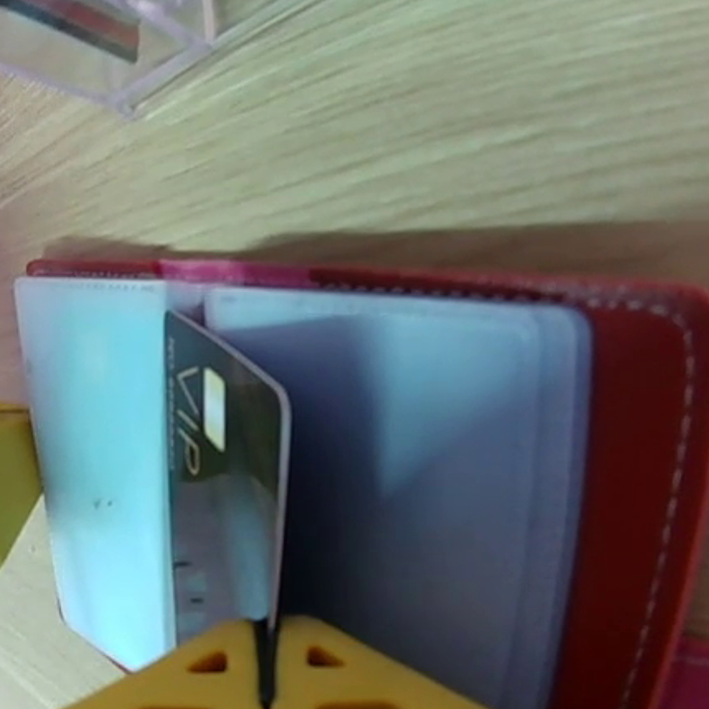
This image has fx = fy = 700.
Getting the TCP in line with the wallet takes 25 mm to the right and 35 mm up.
Of the card holder at (x=657, y=335) and the black card at (x=226, y=408), the one with less distance to the fingertips is the black card.
